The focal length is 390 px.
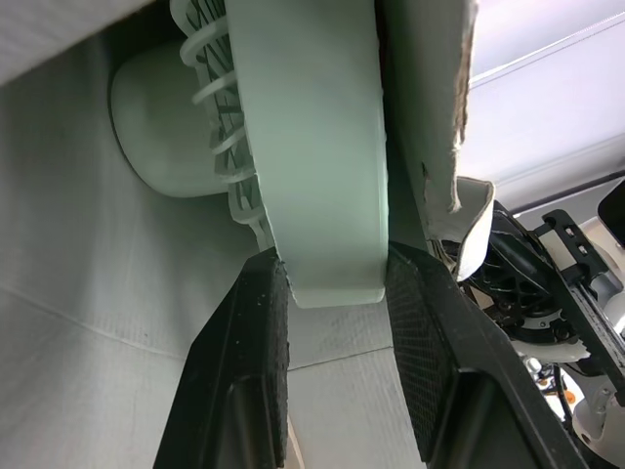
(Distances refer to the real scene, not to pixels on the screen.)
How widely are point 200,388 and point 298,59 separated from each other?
0.056 metres

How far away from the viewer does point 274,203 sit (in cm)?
7.8

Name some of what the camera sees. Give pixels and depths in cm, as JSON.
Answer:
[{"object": "fan", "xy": [312, 148], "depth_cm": 7.1}]

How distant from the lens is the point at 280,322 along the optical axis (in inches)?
2.81

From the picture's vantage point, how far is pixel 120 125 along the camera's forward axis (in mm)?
127

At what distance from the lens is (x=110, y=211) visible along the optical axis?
0.113m

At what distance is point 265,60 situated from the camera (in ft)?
0.214

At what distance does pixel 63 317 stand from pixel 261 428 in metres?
0.056

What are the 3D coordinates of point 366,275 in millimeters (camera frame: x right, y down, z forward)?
(13, 10, 89)

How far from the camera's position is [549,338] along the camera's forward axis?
18.4 centimetres

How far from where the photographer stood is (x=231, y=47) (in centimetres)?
6.5

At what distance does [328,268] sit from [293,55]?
46 mm

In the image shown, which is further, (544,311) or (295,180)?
(544,311)

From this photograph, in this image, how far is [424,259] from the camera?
0.254 feet

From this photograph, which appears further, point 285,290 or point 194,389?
point 285,290

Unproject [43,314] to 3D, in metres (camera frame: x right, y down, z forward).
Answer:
(-0.059, 0.018, 0.083)

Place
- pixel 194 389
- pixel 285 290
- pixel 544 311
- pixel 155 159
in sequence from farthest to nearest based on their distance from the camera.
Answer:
pixel 544 311 > pixel 155 159 > pixel 285 290 > pixel 194 389
